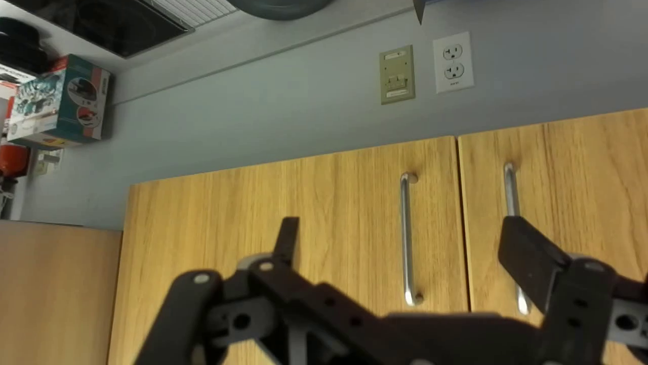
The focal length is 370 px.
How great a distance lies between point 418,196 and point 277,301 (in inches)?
9.88

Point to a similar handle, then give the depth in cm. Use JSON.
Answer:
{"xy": [511, 189], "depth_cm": 29.3}

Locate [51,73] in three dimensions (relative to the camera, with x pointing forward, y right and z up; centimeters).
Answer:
(120.4, -88.8, 35.6)

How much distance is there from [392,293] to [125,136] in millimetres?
1180

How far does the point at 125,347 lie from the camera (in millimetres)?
486

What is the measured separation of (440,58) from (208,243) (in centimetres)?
55.3

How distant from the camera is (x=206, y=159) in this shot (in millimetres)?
1012

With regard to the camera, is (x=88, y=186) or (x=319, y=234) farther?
(x=88, y=186)

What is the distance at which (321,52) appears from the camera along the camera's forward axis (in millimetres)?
872

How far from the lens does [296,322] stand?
0.305 ft

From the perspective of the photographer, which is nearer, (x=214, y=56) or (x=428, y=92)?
(x=428, y=92)

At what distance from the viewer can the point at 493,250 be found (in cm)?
29.4

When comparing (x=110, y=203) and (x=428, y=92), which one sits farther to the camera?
(x=110, y=203)

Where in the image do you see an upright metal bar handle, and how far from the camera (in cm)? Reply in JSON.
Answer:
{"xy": [406, 238], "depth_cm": 31.9}

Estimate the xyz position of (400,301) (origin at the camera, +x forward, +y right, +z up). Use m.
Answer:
(0.322, 0.065, -0.103)

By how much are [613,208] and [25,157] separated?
6.304 feet

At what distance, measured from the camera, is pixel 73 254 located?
0.46 m

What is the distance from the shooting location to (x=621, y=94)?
56.7 cm

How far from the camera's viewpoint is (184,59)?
3.711 ft
